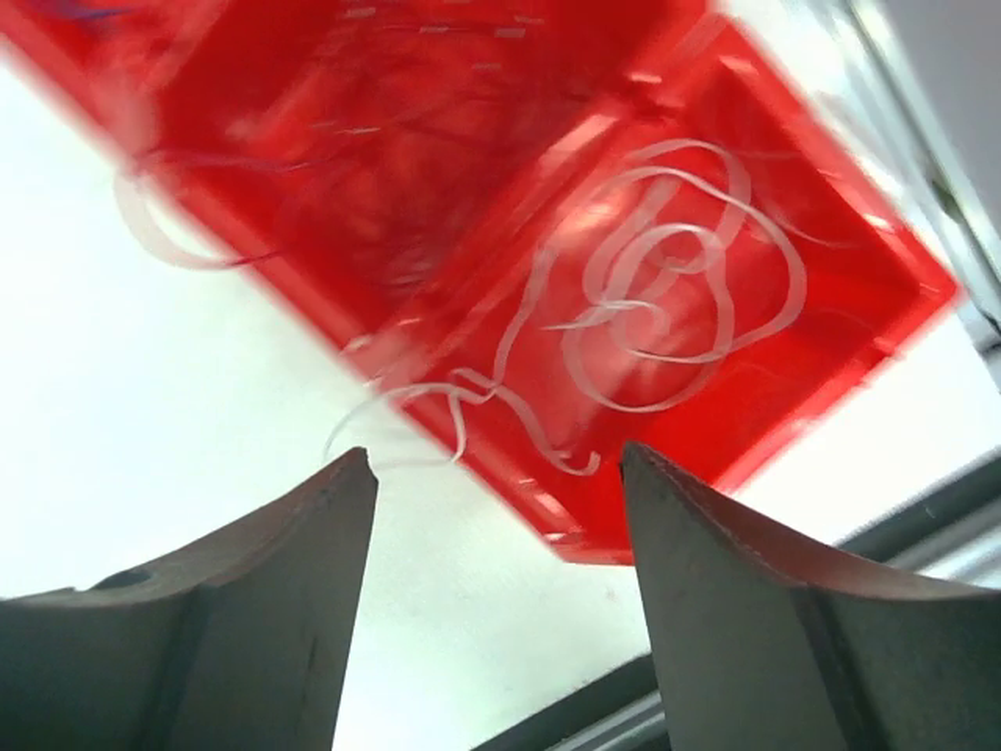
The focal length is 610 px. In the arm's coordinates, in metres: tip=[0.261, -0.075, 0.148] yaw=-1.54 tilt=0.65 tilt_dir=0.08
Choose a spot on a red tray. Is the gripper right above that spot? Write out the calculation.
Red tray: at (401, 152)
Where the gripper would land: (511, 353)
Gap right in the picture: about -0.046 m
Gap up in the picture: about 0.087 m
Picture right, in the arm's axes = (cos(yaw), sin(yaw)) = (cos(-1.54), sin(-1.54)) = (0.031, -1.000)
Picture up, in the arm's axes = (-sin(yaw), cos(yaw)) = (1.000, 0.031)
Move = gap right * picture right + gap up * picture up = -0.046 * (0.031, -1.000) + 0.087 * (1.000, 0.031) = (0.086, 0.049) m
New position = tip + move = (0.261, -0.075) + (0.086, 0.049) = (0.347, -0.026) m
Length of the move = sqrt(0.086^2 + 0.049^2) = 0.099 m
Lined up (within 0.02 m)? 0.099 >= 0.02, so no
